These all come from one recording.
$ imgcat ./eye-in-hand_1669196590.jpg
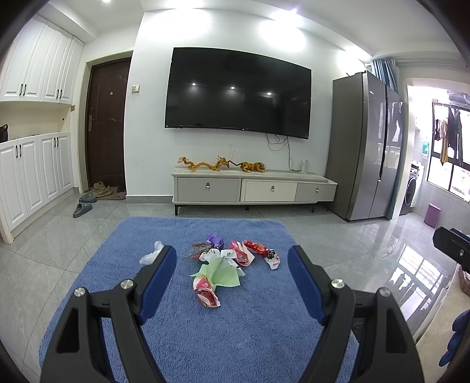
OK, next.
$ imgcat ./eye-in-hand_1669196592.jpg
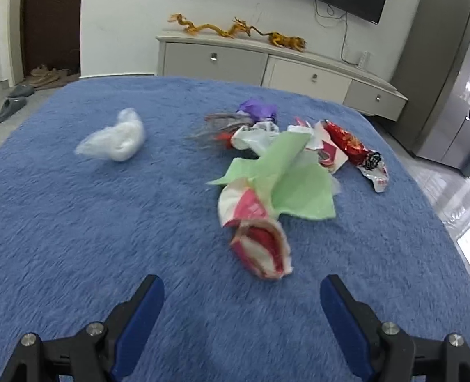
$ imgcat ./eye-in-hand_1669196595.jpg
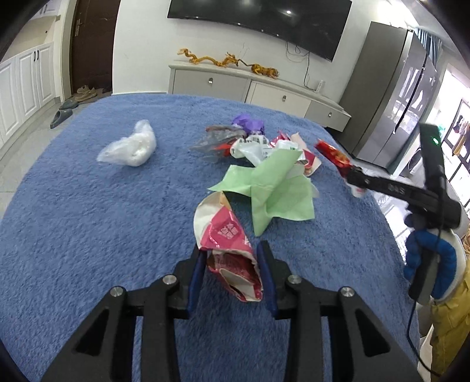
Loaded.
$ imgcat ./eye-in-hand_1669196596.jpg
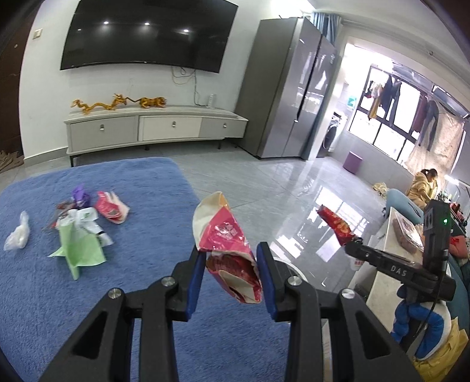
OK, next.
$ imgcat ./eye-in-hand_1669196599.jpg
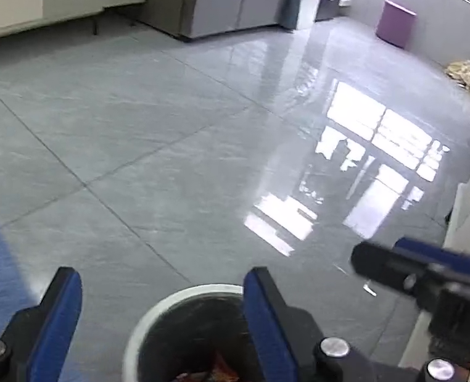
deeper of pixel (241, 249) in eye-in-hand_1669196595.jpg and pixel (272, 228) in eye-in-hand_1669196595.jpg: pixel (272, 228) in eye-in-hand_1669196595.jpg
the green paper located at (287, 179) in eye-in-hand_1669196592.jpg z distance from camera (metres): 0.19
